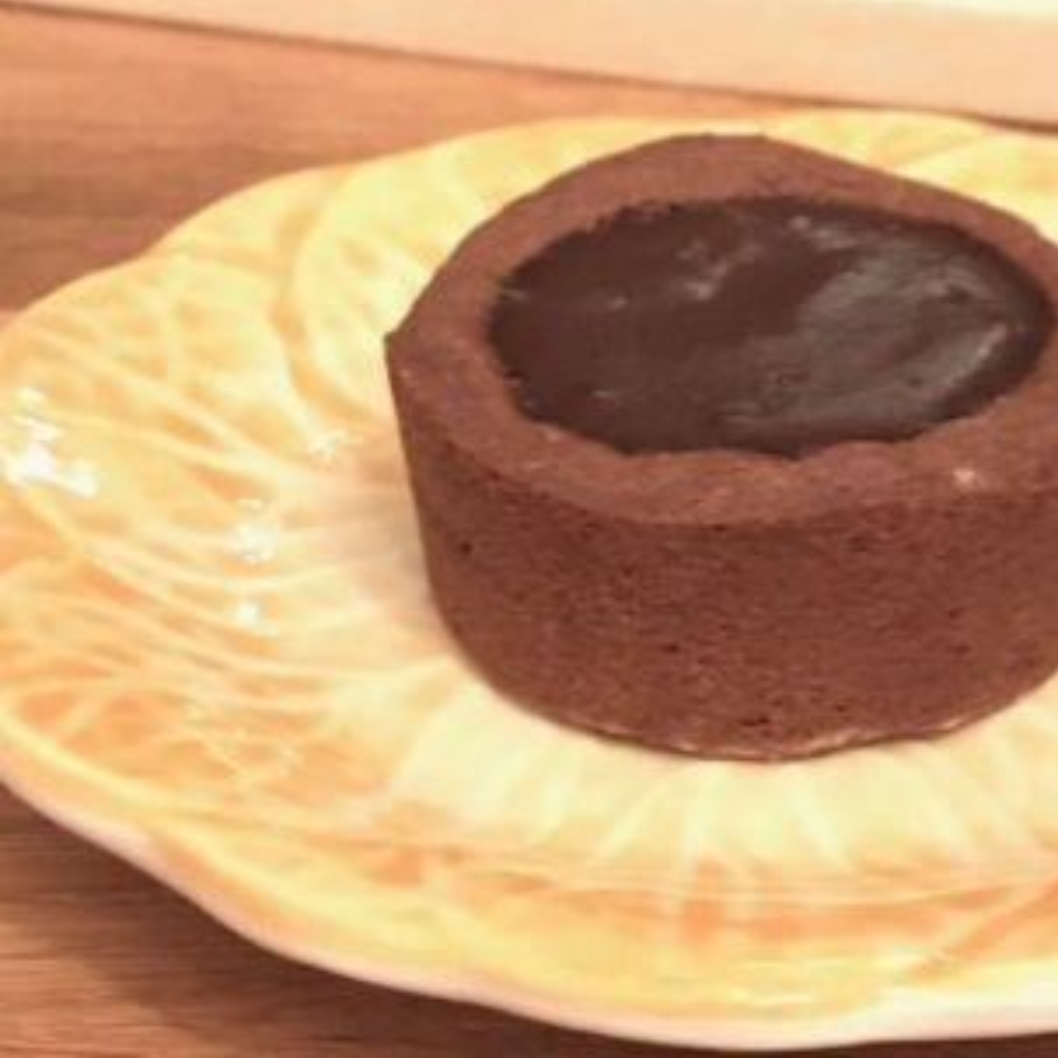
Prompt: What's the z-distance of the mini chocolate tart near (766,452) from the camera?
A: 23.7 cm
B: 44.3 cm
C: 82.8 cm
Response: B

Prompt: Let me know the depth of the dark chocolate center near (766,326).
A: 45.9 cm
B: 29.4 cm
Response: A

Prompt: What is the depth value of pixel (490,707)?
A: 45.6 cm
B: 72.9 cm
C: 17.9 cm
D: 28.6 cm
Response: A

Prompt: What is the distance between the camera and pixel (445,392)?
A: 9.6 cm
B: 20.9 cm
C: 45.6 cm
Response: C

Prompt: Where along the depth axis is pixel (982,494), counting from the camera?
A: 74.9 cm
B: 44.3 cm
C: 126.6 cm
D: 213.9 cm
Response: B

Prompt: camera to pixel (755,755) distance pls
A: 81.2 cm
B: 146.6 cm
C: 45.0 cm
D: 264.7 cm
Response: C

